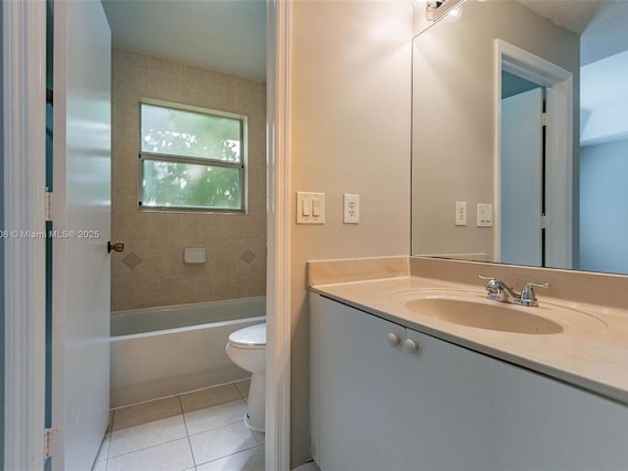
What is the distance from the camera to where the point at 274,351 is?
1082 millimetres

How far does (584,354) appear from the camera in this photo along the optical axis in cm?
52

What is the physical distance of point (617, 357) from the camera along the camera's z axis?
51cm

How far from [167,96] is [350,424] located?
266 cm

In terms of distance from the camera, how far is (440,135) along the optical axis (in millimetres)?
1420

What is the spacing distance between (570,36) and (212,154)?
245 cm

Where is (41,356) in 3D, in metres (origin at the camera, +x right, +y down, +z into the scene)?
(-0.78, 0.35, 0.83)

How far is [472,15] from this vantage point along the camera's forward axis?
1.29 meters

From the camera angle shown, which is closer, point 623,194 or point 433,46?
point 623,194

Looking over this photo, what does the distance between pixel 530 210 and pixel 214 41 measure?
233cm

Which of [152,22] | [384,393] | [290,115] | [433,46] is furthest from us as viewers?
[152,22]

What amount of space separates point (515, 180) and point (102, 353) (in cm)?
196

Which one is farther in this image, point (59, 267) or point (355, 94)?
point (355, 94)

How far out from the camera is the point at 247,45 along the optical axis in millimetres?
2249

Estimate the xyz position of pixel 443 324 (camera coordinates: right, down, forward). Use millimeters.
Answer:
(303, 210, 691)

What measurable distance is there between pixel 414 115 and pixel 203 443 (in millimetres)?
1841

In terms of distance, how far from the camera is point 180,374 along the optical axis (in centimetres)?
179

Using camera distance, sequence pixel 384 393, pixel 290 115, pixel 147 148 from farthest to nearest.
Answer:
pixel 147 148 > pixel 290 115 > pixel 384 393

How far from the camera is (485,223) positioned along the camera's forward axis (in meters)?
1.29

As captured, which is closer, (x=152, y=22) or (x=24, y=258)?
(x=24, y=258)

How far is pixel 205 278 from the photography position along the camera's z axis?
8.49 ft

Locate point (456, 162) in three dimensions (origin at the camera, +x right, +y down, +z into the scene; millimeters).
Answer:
(680, -348, 1407)

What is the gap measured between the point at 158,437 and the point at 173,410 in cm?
22
